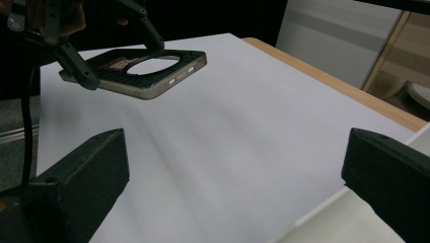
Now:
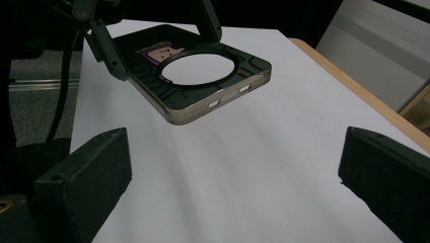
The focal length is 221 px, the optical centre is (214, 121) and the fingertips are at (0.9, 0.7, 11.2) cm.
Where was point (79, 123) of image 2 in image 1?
[43, 152]
